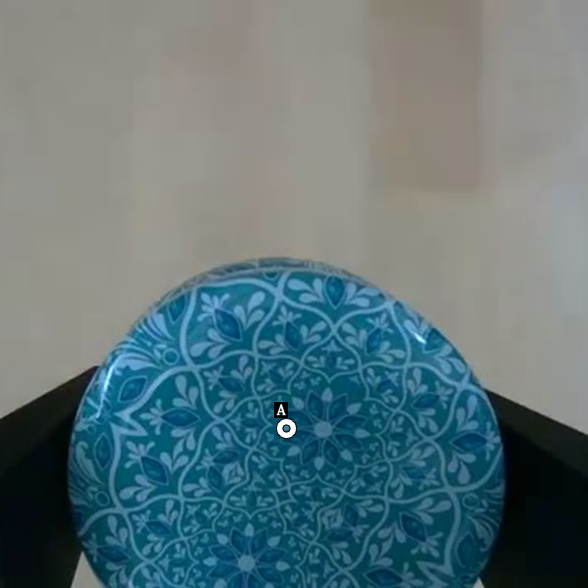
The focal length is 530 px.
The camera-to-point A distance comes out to 71 millimetres.
